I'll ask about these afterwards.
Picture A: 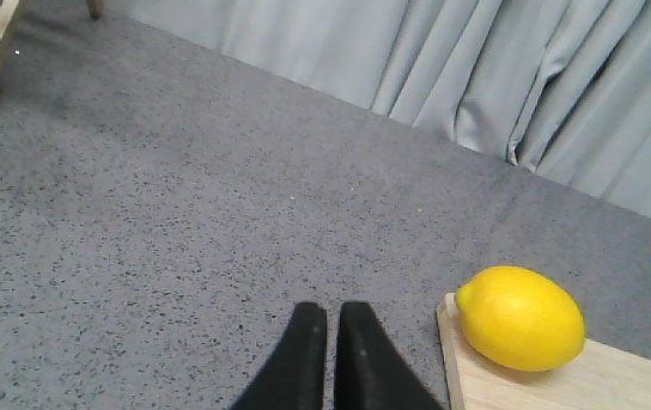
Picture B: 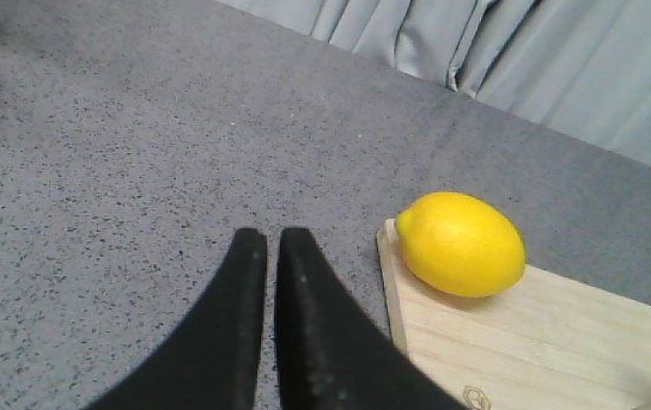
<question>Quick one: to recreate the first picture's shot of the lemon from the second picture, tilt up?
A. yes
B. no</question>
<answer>A. yes</answer>
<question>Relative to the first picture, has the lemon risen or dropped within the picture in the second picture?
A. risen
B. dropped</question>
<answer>A. risen</answer>
